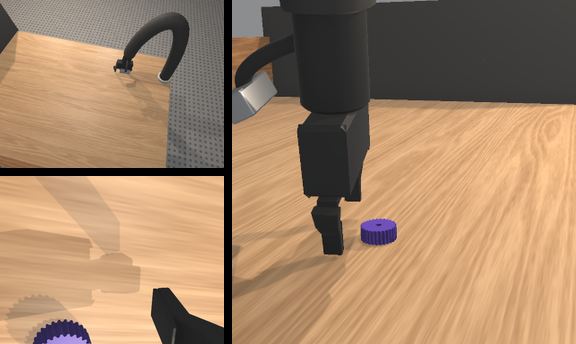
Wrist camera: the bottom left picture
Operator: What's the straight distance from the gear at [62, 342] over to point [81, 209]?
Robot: 6.9 cm
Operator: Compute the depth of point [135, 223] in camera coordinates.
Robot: 13.1 cm
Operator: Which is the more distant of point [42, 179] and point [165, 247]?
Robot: point [165, 247]
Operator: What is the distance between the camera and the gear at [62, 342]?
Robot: 13.0 cm
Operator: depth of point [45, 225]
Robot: 11.8 cm
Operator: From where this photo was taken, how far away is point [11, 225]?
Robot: 11.3 cm
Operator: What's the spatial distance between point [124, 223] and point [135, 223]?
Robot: 0.6 cm
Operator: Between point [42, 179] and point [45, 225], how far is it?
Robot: 2.1 cm
